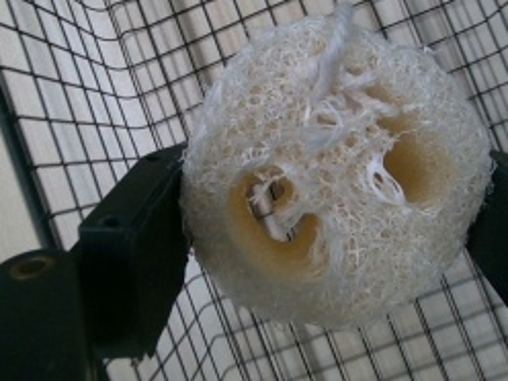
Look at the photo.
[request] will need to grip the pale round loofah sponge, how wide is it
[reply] about 5.0 cm
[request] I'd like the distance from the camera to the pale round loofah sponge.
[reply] about 7.1 cm
